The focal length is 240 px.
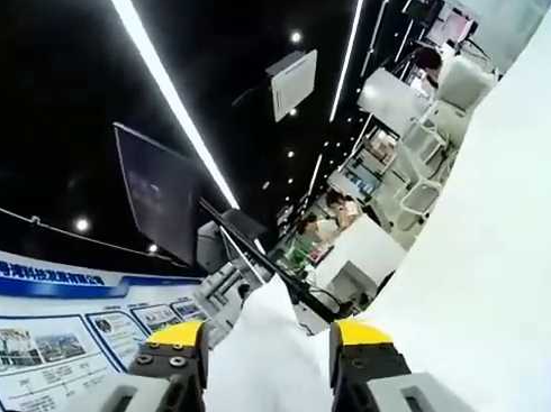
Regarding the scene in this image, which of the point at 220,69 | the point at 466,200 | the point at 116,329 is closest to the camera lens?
the point at 466,200

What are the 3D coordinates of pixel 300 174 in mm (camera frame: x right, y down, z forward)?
(627, -783, 5824)

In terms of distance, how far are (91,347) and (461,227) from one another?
7.344ft

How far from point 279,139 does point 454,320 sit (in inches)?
174.02

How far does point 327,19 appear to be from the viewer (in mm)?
2840

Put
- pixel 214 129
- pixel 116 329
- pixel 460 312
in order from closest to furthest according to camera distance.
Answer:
1. pixel 460 312
2. pixel 116 329
3. pixel 214 129

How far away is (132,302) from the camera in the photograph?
2.32 meters

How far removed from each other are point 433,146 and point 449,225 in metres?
2.86

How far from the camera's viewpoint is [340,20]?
3022 millimetres

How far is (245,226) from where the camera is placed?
175.5 centimetres

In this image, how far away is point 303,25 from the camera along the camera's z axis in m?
2.65

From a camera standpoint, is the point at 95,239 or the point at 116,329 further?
the point at 95,239

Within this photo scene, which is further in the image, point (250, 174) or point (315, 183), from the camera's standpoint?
point (315, 183)

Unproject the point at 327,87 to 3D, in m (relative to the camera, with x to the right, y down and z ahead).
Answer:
(1.075, -2.442, 4.328)

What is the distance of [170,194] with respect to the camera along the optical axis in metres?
0.69

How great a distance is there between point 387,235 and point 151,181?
1799 mm

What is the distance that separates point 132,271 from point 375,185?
518.2 centimetres

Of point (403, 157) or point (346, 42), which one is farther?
point (346, 42)

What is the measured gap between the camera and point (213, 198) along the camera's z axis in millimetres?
3739

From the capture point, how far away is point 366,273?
173.6 cm

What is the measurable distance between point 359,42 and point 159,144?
16.839 feet

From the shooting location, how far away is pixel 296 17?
8.063 feet

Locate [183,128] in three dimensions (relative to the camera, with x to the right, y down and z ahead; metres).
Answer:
(-0.913, -0.791, 2.170)
